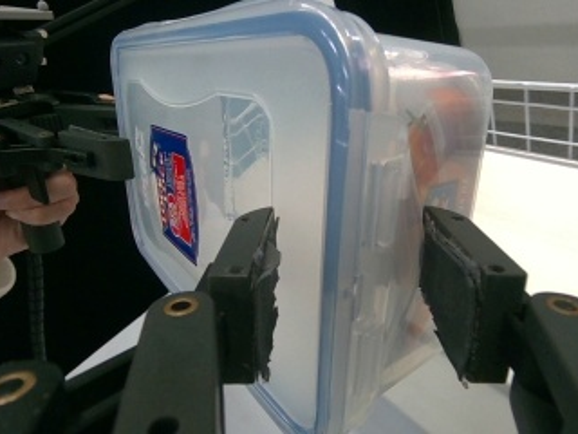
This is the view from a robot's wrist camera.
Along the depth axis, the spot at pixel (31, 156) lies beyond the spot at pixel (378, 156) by 13.5 cm.
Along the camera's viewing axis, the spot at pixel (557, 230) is 20.4 cm out.
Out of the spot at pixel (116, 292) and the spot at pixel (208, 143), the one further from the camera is the spot at pixel (116, 292).
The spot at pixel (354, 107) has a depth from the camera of 8.0 cm.
